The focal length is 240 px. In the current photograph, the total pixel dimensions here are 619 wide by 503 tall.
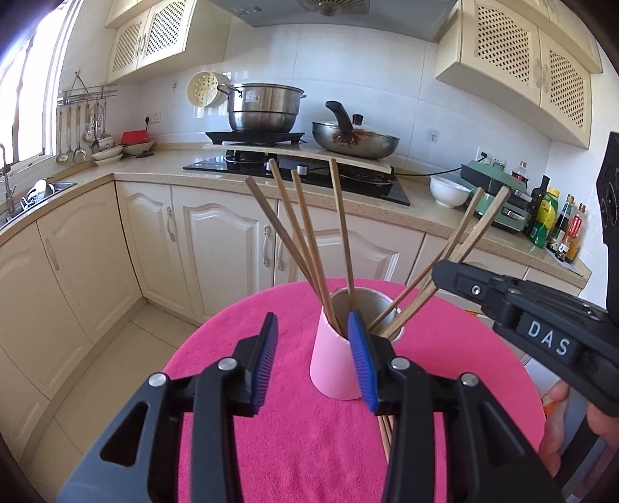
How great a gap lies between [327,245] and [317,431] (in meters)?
0.51

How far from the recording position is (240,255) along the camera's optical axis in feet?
2.49

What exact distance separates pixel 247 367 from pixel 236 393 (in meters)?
0.01

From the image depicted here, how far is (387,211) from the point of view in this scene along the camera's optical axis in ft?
1.83

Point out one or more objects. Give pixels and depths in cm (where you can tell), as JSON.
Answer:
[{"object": "pan", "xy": [356, 141], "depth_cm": 64.6}, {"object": "white bowl", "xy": [449, 190], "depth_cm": 64.5}, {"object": "pink cup", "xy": [333, 368], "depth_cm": 21.0}, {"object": "black hob", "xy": [346, 183]}, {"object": "steel pot", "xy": [263, 106], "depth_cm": 67.5}, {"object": "pink cloth", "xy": [294, 445], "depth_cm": 18.3}]

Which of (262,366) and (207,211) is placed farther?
(207,211)

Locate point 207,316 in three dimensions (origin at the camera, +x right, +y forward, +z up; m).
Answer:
(-0.480, 0.998, -0.265)

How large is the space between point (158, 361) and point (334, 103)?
120.1 cm

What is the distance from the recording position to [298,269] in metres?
0.73

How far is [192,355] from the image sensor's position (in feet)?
0.83

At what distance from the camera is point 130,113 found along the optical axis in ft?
3.41

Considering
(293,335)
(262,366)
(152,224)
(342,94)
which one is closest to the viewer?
(262,366)

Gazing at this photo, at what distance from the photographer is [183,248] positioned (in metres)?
0.81

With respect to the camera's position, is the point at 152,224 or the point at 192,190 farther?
the point at 152,224

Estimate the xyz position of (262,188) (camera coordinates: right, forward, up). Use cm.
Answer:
(-13.3, 61.0, 18.8)

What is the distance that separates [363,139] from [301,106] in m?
0.53

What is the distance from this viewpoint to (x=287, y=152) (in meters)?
0.67

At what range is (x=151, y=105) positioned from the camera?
3.544ft
